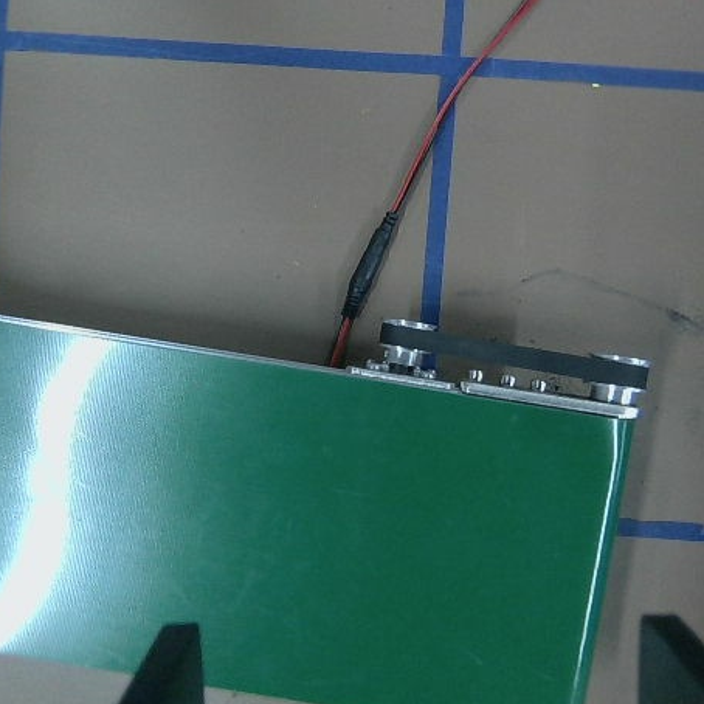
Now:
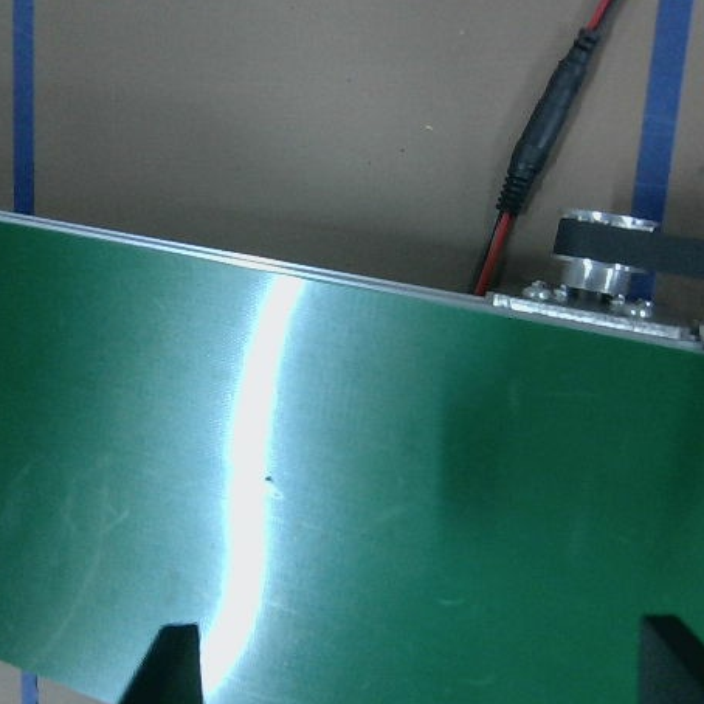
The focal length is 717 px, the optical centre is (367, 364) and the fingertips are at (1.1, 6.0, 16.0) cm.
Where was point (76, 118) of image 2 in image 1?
[29, 245]
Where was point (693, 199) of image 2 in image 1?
[454, 311]
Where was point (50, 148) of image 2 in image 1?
[4, 265]
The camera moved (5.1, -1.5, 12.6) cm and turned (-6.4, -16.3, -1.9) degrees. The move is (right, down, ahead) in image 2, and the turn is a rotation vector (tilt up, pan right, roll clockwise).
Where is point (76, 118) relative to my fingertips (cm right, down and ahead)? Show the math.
Same point in image 1: (29, 245)
Lens distortion: small
With the camera's turn undone = (29, 245) rotated by (6.4, 16.3, 1.9) degrees = (254, 167)
Parallax in x = 254 − 76 = 178 px
Pixels from centre = 254 − 367 = -113 px
Depth = (focal length × move right − pixels from centre × move ahead) ÷ parallax = (717 × 5.1 − (-113) × 12.6) ÷ 178 = (3656.7 − (-1423.8)) ÷ 178 = 5080.5 ÷ 178 = 28.5 cm
Right of the camera = (x − centre x) × depth ÷ focal length = (76 − 367) × 28.5 ÷ 717 = -11.6 cm
Down from the camera = (y − centre y) × depth ÷ focal length = (118 − 364) × 28.5 ÷ 717 = -9.8 cm
From the fingertips = (right, down, depth) − fingertips = (-11.6, -9.8, 28.5) − (1.1, 6.0, 16.0) = (-12.7, -15.8, 12.5) cm
Between the fingers? no
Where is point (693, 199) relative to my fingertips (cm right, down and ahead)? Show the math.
Same point in image 1: (454, 311)
Lens distortion: small
With the camera's turn undone = (454, 311) rotated by (6.4, 16.3, 1.9) degrees = (681, 228)
Parallax in y = 228 − 199 = 29 px
Pixels from centre = 228 − 364 = -136 px
Depth = (focal length × move down − pixels from centre × move ahead) ÷ parallax = (717 × (-1.5) − (-136) × 12.6) ÷ 29 = (-1075.5 − (-1713.6)) ÷ 29 = 638.1 ÷ 29 = 22.0 cm
Right of the camera = (x − centre x) × depth ÷ focal length = (693 − 367) × 22.0 ÷ 717 = 10.0 cm
Down from the camera = (y − centre y) × depth ÷ focal length = (199 − 364) × 22.0 ÷ 717 = -5.1 cm
From the fingertips = (right, down, depth) − fingertips = (10.0, -5.1, 22.0) − (1.1, 6.0, 16.0) = (8.9, -11.1, 6.0) cm
Between the fingers? no
